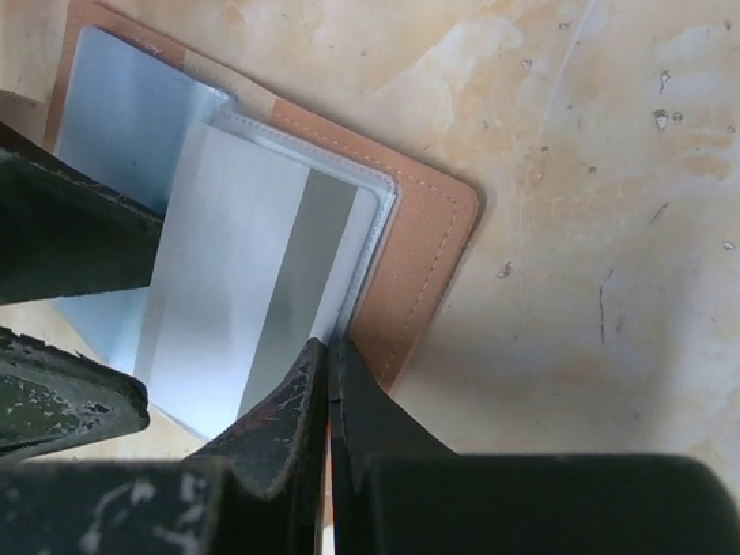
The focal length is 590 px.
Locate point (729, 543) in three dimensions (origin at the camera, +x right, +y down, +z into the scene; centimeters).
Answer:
(1.9, 1.4, 3.2)

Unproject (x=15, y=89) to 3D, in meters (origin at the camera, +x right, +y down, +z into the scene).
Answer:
(-0.139, -0.074, 0.223)

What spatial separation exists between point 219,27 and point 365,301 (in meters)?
0.09

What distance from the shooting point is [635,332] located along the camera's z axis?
0.12 meters

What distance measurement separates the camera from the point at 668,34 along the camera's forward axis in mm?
111

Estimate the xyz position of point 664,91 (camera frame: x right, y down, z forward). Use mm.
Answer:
(56, -35, 112)

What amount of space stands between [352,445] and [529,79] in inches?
3.37

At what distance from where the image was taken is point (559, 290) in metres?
0.13

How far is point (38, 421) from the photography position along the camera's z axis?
118 mm

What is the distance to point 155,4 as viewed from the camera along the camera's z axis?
179 millimetres

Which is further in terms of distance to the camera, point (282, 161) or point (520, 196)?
point (282, 161)

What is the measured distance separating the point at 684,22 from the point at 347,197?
0.08 metres

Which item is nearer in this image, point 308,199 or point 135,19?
point 308,199

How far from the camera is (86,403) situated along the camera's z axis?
0.382ft

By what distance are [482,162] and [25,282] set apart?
5.37 inches

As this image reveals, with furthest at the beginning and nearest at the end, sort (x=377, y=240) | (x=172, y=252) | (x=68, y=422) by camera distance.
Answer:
(x=172, y=252) → (x=377, y=240) → (x=68, y=422)

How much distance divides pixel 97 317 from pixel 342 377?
114 millimetres

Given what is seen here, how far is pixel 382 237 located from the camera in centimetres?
14.2

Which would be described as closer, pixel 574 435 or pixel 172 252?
pixel 574 435

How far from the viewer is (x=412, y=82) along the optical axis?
138 mm

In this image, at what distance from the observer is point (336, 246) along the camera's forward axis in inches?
5.71

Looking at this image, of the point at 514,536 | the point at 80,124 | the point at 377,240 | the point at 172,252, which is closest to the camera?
the point at 514,536

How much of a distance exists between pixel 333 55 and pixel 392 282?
60 mm
